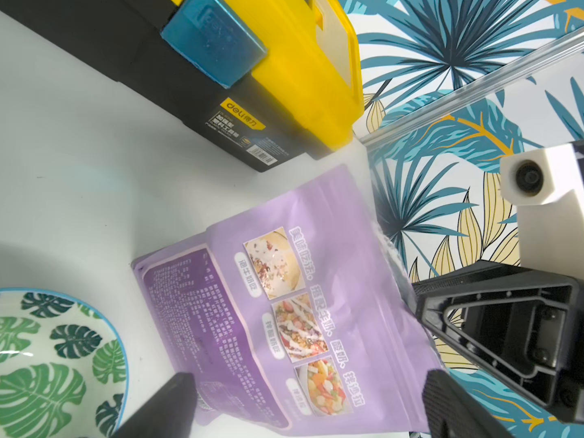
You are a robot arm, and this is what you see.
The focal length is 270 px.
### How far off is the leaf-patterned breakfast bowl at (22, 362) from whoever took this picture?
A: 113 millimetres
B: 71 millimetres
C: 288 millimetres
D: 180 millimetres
D

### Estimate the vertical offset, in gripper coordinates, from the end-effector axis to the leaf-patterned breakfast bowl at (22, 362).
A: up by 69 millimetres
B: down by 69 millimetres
B

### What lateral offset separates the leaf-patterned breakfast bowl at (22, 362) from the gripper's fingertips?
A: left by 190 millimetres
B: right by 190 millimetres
A

